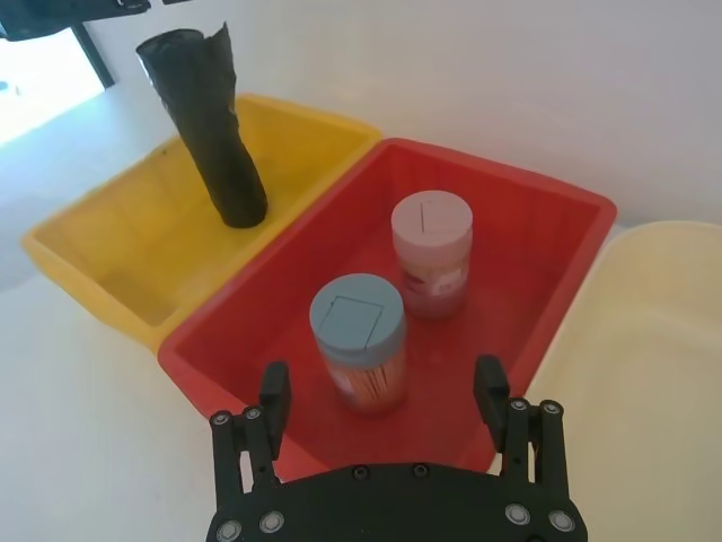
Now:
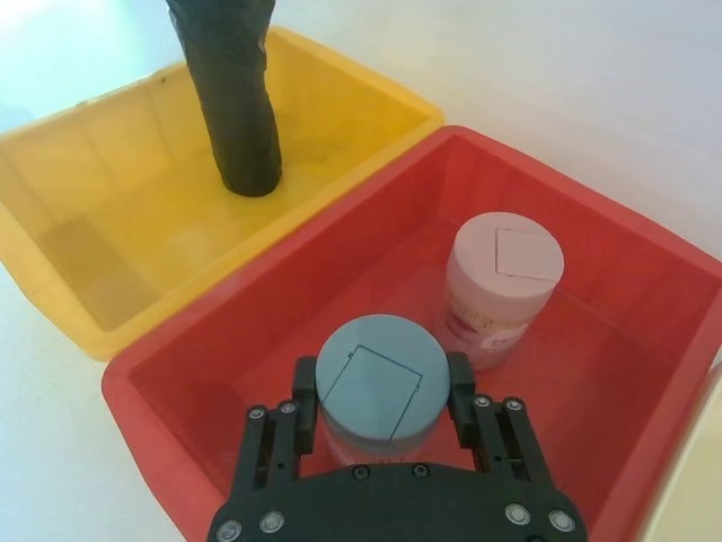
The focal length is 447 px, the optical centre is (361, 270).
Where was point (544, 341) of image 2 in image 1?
[492, 288]
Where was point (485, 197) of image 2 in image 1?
[425, 187]
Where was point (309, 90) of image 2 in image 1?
[278, 136]
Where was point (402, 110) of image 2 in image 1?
[349, 135]
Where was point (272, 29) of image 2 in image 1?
[240, 96]
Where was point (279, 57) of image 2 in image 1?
[251, 117]
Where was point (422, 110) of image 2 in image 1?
[363, 131]
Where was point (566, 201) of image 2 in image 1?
[481, 175]
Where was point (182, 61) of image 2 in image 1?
[176, 134]
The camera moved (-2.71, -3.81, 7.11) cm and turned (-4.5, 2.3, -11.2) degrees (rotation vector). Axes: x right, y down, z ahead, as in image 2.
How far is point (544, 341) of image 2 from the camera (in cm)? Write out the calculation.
In image 1: (492, 288)
Lens distortion: small
Without the rotation = (492, 288) rotated by (4.5, -2.3, 11.2) degrees = (470, 276)
Shift in x = 470 - 544 = -74 px
Pixels from centre = 470 - 361 = 109 px
Depth = (focal length * move right - pixels from centre * move ahead) / shift = (447 * (-2.71) - 109 * 7.11) / (-74) = (-1211.37 - 774.99) / (-74) = -1986.36 / (-74) = 26.8 cm
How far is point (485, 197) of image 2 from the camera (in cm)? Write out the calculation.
In image 1: (425, 187)
Lens distortion: small
Without the rotation = (425, 187) rotated by (4.5, -2.3, 11.2) degrees = (426, 163)
Shift in x = 426 - 485 = -59 px
Pixels from centre = 426 - 361 = 65 px
Depth = (focal length * move right - pixels from centre * move ahead) / shift = (447 * (-2.71) - 65 * 7.11) / (-59) = (-1211.37 - 462.15) / (-59) = -1673.52 / (-59) = 28.4 cm
